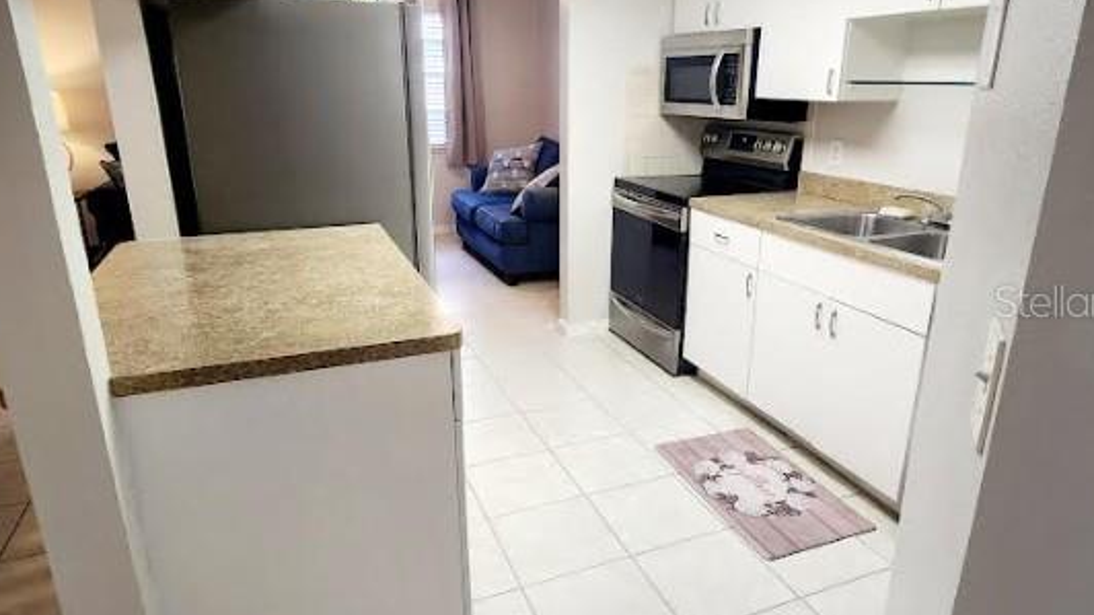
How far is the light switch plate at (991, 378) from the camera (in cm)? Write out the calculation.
Edge pixels: (1008, 316), (975, 453)
Actual size ~ 15.6 cm
Size in pixels = sqrt((1008 - 975)**2 + (453 - 316)**2) = 141 px
Focal length ~ 680 px
Depth = focal length * actual size / size in pixels = 680 * 15.6 / 141 = 75.2 cm
